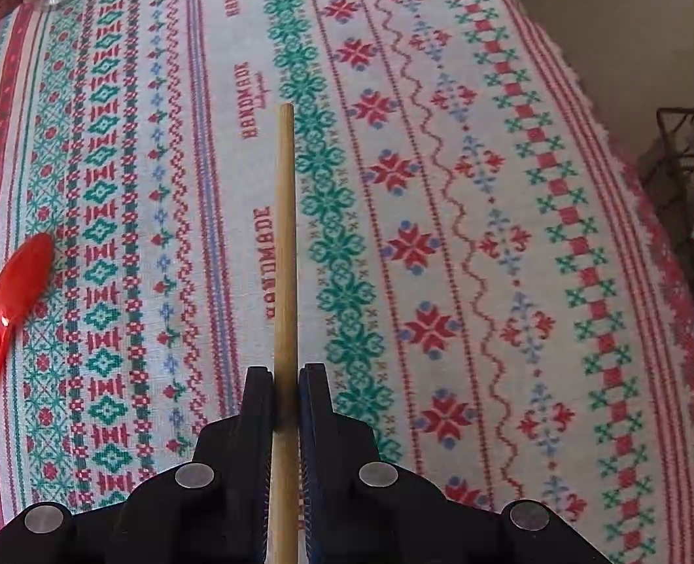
the point at 529,262 z distance from camera (centimeters):
15.5
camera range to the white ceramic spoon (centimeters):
white ceramic spoon not found
measured depth of the point at 660,144 (centimeters):
27.9
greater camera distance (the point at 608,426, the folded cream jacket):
no folded cream jacket in view
